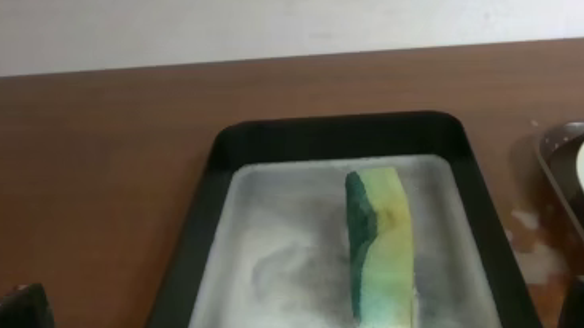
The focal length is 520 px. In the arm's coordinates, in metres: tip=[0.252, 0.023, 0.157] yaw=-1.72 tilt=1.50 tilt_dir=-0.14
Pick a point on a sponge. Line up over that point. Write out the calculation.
Sponge: at (381, 241)
Where the gripper would land: below the picture
Error right in the picture: about 0.027 m
Error up in the picture: about 0.141 m
Picture right, in the arm's axes = (cos(yaw), sin(yaw)) = (cos(-1.72), sin(-1.72)) = (-0.149, -0.989)
Picture up, in the arm's axes = (-sin(yaw), cos(yaw)) = (0.989, -0.149)
Move = error right * picture right + error up * picture up = 0.027 * (-0.149, -0.989) + 0.141 * (0.989, -0.149) = (0.135, -0.048) m
Goal = tip + move = (0.252, 0.023) + (0.135, -0.048) = (0.387, -0.025) m
Length of the move = sqrt(0.135^2 + (-0.048)^2) = 0.143 m
Lined up before moving (within 0.02 m)? 0.143 >= 0.02, so no
